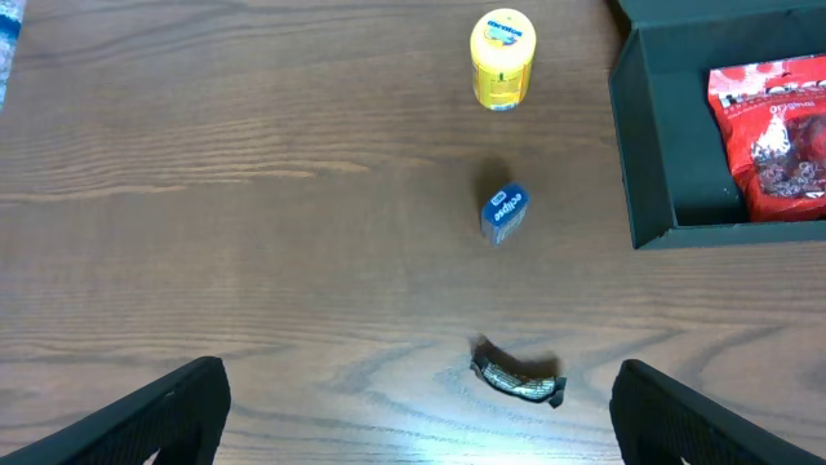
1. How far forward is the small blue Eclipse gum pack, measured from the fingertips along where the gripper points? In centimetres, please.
24.0 cm
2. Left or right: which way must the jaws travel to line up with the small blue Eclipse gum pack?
Right
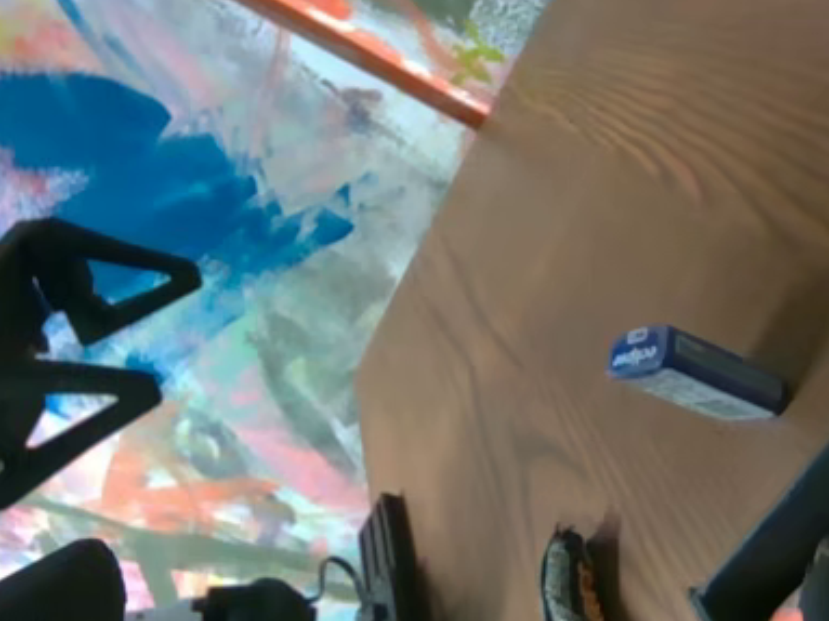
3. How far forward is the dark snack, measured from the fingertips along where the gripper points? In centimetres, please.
20.4 cm
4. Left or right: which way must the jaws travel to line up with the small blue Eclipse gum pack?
Right
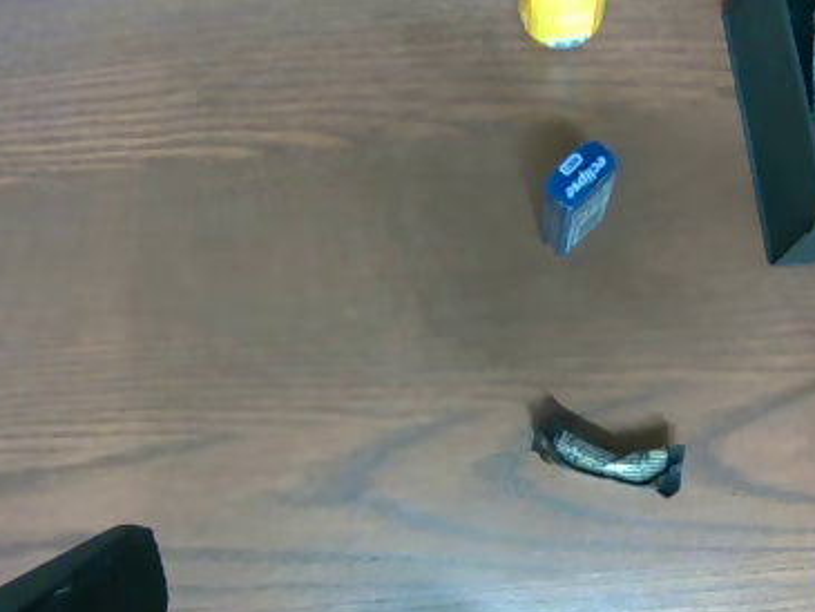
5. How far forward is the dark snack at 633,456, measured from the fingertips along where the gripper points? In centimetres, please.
23.9 cm
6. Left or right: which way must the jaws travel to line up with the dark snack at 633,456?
Right
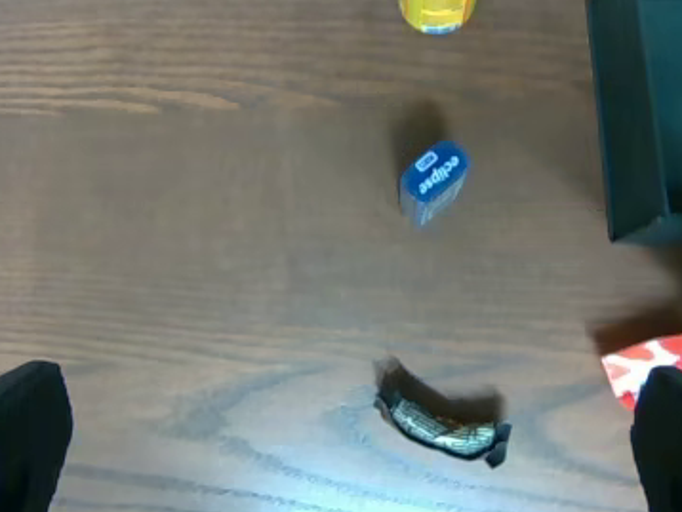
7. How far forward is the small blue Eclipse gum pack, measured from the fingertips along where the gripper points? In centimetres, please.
24.2 cm
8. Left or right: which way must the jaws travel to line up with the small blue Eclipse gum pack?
Right
